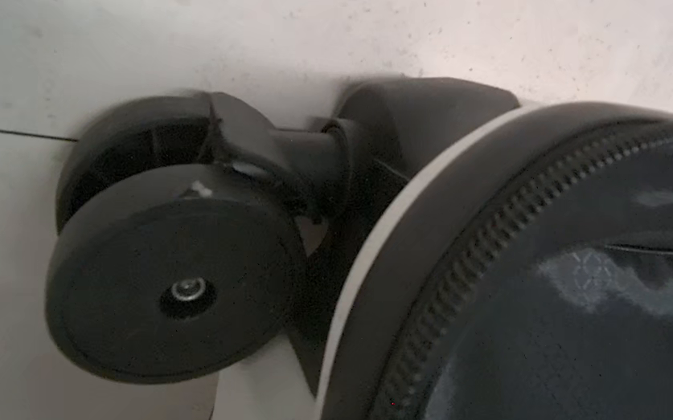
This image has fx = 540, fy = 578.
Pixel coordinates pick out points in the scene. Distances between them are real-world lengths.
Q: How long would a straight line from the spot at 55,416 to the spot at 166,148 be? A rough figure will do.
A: It comes to 12 cm.
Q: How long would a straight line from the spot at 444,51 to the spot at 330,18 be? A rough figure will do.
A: It comes to 4 cm.
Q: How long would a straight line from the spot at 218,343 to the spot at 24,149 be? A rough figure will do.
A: It comes to 7 cm.
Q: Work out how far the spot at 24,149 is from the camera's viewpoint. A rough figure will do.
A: Roughly 15 cm from the viewpoint.
